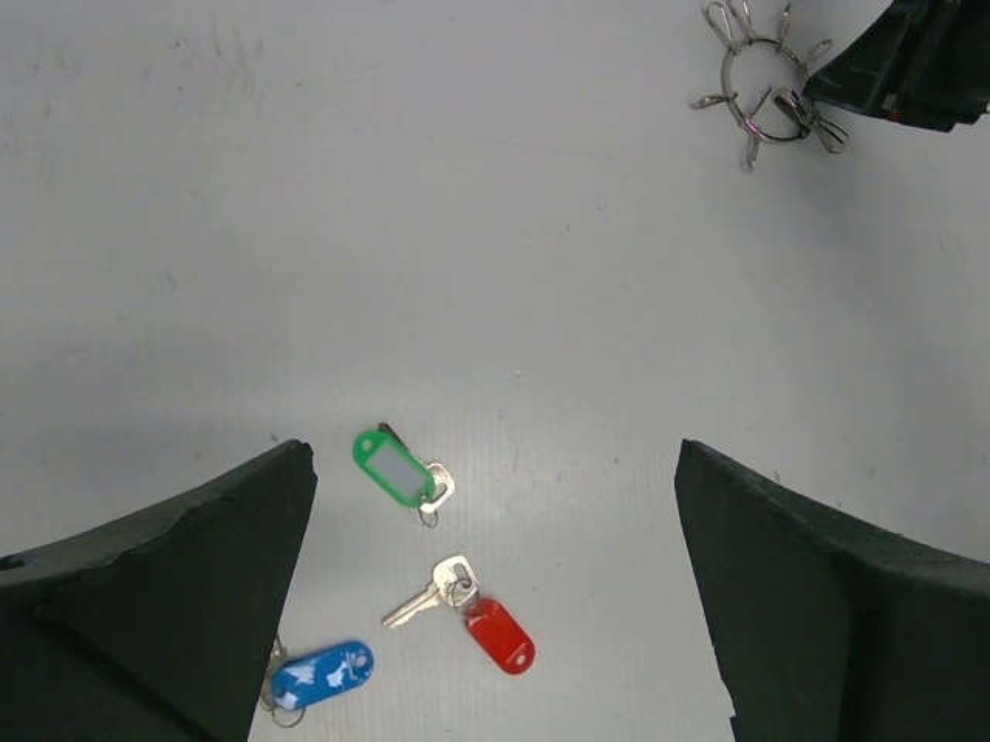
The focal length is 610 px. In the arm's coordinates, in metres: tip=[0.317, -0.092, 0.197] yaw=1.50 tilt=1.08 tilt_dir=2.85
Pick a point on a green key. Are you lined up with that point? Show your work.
Green key: at (395, 469)
Going straight down, the gripper lands at: (372, 462)
Gap right in the image ≈ 0.012 m
Gap up in the image ≈ -0.003 m
Image right, in the arm's axes = (cos(yaw), sin(yaw)) = (cos(1.50), sin(1.50)) = (0.071, 0.997)
Image up, in the arm's axes = (-sin(yaw), cos(yaw)) = (-0.997, 0.071)
Move = gap right × image right + gap up × image up = 0.012 × (0.071, 0.997) + (-0.003) × (-0.997, 0.071) = (0.004, 0.012) m
Goal = tip + move = (0.317, -0.092) + (0.004, 0.012) = (0.321, -0.080) m
Length of the move = √(0.004² + 0.012²) = 0.013 m
Lined up (within 0.02 m)? 0.013 < 0.02, so yes
